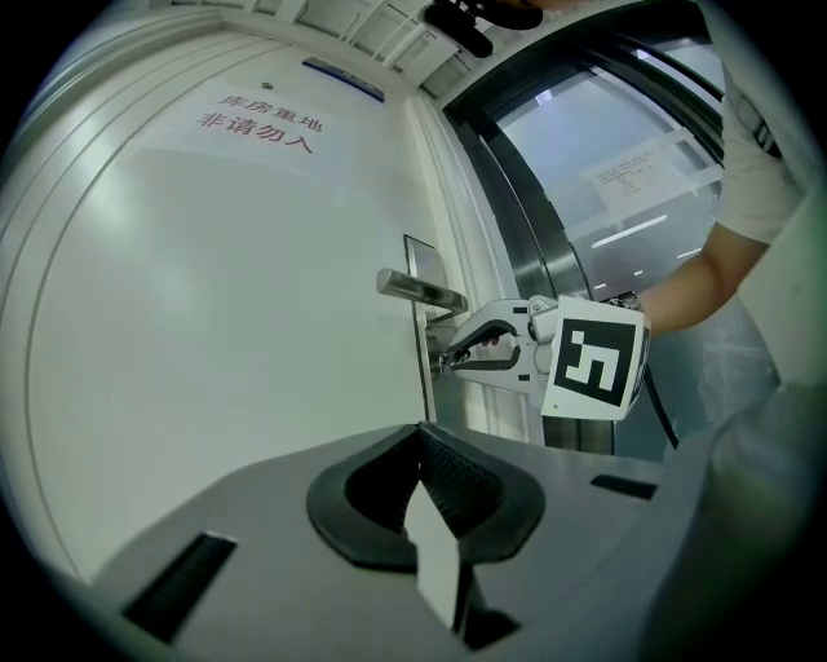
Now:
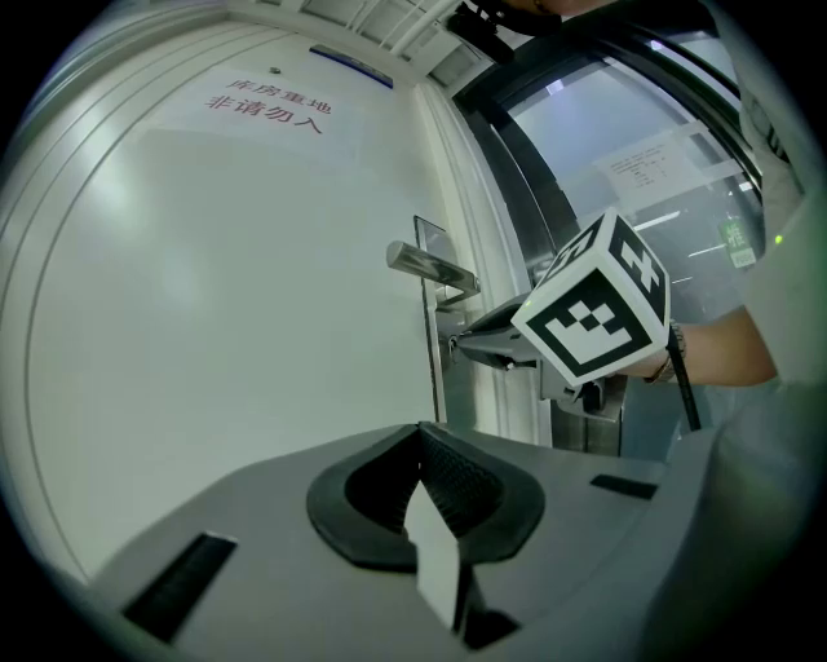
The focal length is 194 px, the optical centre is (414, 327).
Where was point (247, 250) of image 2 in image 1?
[245, 276]
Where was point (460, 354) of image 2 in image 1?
[450, 370]
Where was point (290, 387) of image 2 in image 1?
[290, 404]
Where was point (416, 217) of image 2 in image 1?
[406, 236]
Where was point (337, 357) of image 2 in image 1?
[333, 375]
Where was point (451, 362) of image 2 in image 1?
[441, 377]
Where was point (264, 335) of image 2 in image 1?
[265, 357]
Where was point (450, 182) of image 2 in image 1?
[438, 198]
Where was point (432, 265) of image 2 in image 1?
[421, 289]
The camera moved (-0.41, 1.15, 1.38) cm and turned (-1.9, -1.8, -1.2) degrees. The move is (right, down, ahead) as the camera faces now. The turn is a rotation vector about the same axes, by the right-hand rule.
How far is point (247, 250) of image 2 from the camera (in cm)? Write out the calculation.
Same point in image 1: (245, 276)
Lens distortion: too large to triangulate
Estimated depth ≈ 12.9 cm
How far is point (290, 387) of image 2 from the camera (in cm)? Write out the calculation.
Same point in image 1: (290, 404)
Lens distortion: too large to triangulate
Estimated depth ≈ 13.6 cm
